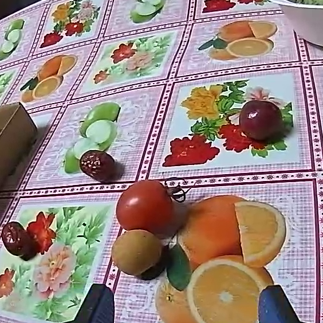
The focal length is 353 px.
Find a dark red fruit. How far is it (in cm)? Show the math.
Pixel: (259, 121)
Edge pixels: (239, 128), (281, 113)
Span in the image = √((281 - 239)² + (128 - 113)²) = 45 px
Actual span ≈ 3.1 cm
Distance = focal length × actual span / span in the image = 353 × 3.1 / 45 = 24.3 cm
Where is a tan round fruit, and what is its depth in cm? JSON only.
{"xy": [138, 252], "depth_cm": 19.1}
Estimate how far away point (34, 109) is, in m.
0.375
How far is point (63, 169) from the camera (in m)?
0.289
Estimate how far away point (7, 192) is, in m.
0.298
